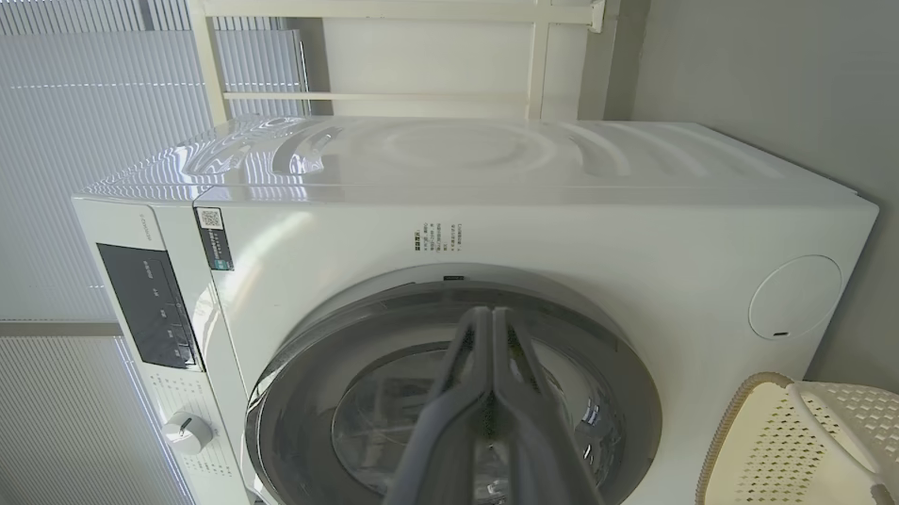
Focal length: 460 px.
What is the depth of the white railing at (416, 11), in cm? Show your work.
Real size ≈ 88.1 cm
Opposite edges: (190, 16), (603, 8)
Size in pixels = √((603 - 190)² + (16 - 8)²) = 413 px
Depth = focal length · real size / size in pixels = 460 · 88.1 / 413 = 98.1 cm
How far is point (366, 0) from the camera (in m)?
1.02
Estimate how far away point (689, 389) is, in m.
0.51
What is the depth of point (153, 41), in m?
0.99
